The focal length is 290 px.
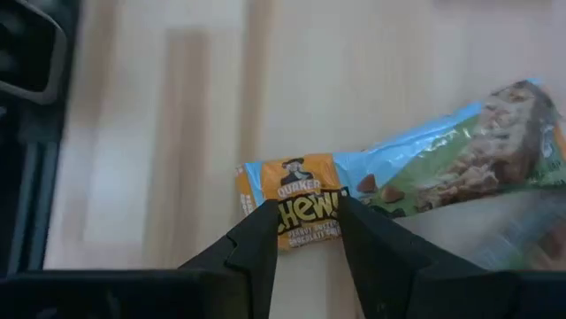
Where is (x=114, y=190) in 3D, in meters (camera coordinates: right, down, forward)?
(-0.079, 0.013, 0.134)

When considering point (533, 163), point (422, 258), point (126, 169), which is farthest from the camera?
point (126, 169)

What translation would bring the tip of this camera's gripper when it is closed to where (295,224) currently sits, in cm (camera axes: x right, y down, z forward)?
(-0.6, 0.5, 0.1)

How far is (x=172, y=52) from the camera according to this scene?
0.457ft

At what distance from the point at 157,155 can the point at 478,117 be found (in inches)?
5.21

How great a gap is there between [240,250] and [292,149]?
63 mm

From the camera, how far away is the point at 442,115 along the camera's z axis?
11.4 cm

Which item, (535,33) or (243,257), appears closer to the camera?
(243,257)

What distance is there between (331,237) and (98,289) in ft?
0.283

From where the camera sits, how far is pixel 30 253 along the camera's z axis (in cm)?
13.7

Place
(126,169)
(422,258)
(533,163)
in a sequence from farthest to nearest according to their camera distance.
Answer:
1. (126,169)
2. (533,163)
3. (422,258)

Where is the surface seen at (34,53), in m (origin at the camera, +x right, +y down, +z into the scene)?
(-0.118, -0.051, 0.135)

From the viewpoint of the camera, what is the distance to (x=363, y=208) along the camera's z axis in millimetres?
96

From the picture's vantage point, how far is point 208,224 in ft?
0.407

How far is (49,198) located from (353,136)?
148 mm

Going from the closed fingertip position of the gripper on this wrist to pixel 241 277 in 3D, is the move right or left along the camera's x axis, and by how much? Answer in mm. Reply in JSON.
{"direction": "left", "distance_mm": 19}

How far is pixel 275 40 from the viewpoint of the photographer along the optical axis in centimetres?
13.1

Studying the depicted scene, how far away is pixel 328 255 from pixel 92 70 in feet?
0.481

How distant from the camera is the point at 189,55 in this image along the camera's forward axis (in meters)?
0.138

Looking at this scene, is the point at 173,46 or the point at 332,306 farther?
the point at 173,46

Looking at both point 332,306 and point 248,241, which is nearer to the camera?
point 248,241

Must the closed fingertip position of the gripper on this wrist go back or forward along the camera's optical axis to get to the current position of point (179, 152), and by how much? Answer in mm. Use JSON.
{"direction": "forward", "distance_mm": 22}

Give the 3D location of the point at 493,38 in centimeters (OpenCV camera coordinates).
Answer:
(8.5, -5.0, 11.5)

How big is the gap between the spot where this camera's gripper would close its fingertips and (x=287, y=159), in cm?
2.2

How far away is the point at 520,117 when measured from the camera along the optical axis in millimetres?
99

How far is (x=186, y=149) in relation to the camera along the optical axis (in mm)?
131

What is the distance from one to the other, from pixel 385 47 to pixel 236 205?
0.303ft
